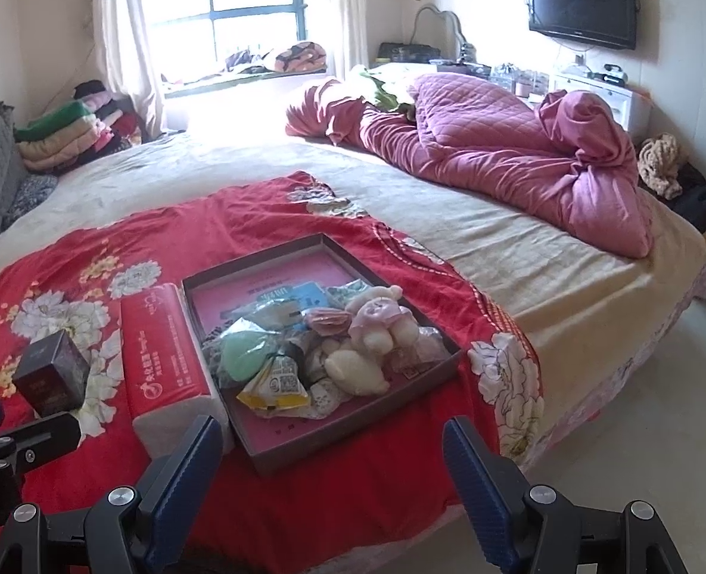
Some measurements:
The estimated depth of the crumpled pink quilt at (510, 154) from the camera is 772 millimetres.
The point at (214, 254) sits 589 millimetres from the camera.
The depth of the point at (37, 337) is 435 millimetres.
The point at (62, 244) sits 648 millimetres from the camera.
